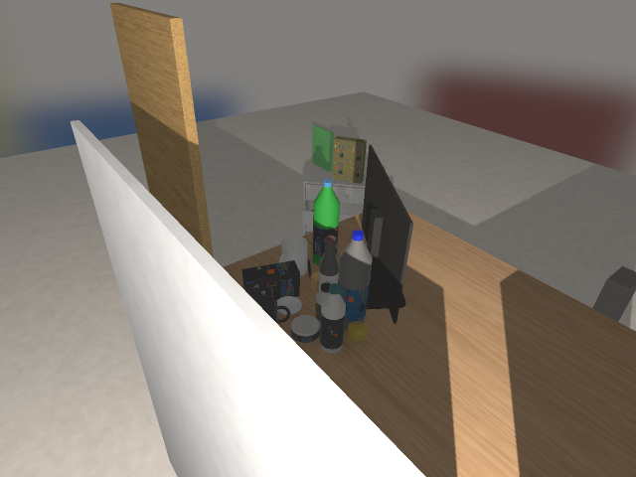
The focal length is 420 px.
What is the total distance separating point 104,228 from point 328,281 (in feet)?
2.08

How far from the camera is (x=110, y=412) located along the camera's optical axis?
1.97 meters

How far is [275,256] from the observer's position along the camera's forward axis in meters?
1.54

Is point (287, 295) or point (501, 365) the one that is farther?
point (287, 295)

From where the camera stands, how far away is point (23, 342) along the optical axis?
2.32 m

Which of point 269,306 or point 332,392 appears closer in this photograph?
point 332,392

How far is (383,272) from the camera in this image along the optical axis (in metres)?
1.26

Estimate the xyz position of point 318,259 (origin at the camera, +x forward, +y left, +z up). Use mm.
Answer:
(1489, -2, -75)

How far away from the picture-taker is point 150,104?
2091 millimetres

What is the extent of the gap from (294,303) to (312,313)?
0.220 feet

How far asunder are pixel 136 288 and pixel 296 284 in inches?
19.13

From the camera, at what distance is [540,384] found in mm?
1095

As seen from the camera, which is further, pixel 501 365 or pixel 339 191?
pixel 339 191

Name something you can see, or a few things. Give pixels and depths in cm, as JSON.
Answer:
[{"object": "mug", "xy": [295, 254], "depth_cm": 139.3}, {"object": "bowl", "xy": [290, 303], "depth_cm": 132.3}, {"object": "box", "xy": [272, 280], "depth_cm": 129.4}, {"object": "bottle", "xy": [355, 278], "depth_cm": 113.0}]

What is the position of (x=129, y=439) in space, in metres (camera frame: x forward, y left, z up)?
(1.861, 0.826, -0.883)

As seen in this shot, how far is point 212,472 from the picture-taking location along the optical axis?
1.00 m

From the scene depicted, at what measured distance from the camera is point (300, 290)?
54.52 inches

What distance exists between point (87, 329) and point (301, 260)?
1.66 m
